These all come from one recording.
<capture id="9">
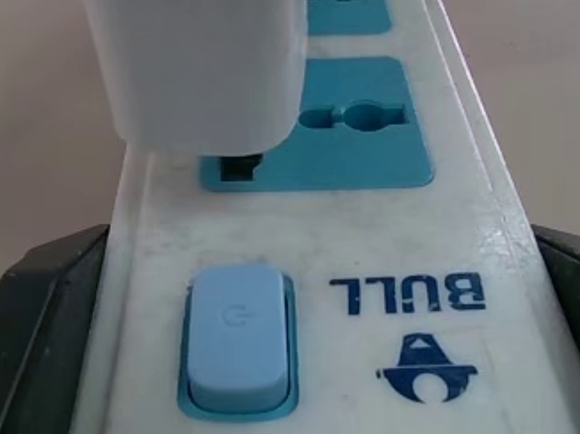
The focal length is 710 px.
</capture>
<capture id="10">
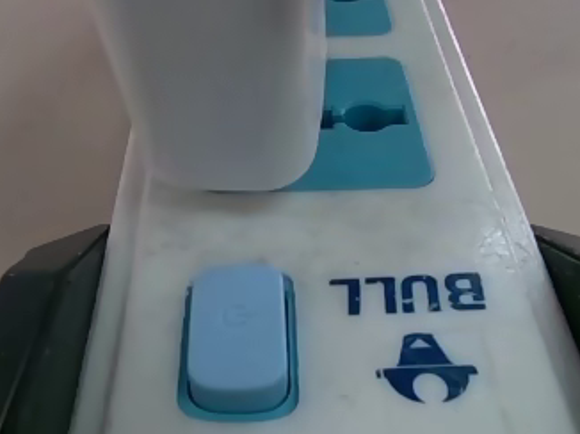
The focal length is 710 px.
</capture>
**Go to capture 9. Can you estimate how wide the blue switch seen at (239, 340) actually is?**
11 millimeters

